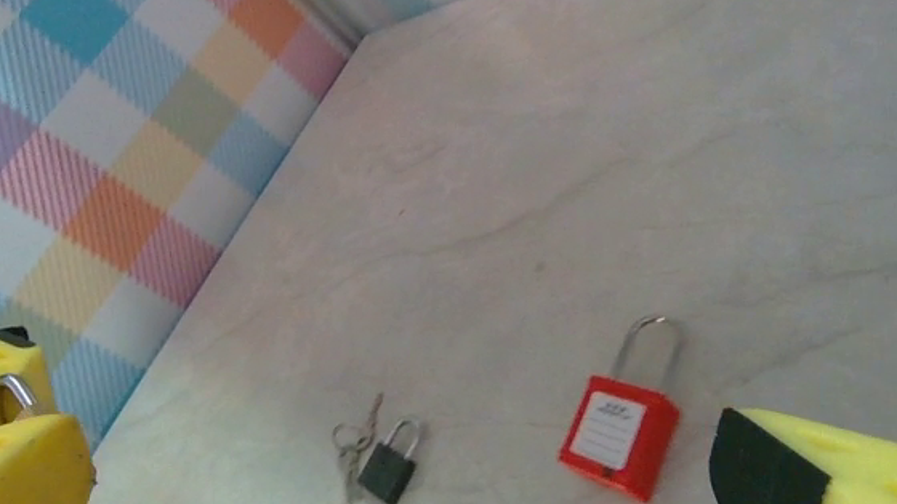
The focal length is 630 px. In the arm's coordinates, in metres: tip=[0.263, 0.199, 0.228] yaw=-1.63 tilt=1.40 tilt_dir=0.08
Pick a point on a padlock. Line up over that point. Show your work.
Padlock: pixel (623, 426)
Going straight down, the gripper lands: below the picture
Gap right in the picture ≈ -0.028 m
Gap up in the picture ≈ 0.107 m
Picture right, in the arm's axes = (cos(yaw), sin(yaw)) = (cos(-1.63), sin(-1.63)) = (-0.059, -0.998)
Picture up, in the arm's axes = (-sin(yaw), cos(yaw)) = (0.998, -0.059)
Move = gap right * picture right + gap up * picture up = -0.028 * (-0.059, -0.998) + 0.107 * (0.998, -0.059) = (0.108, 0.022) m
Goal = tip + move = (0.263, 0.199) + (0.108, 0.022) = (0.371, 0.221) m
Length of the move = sqrt(0.108^2 + 0.022^2) = 0.110 m
Lined up before the move (within 0.02 m)? 0.110 >= 0.02, so no
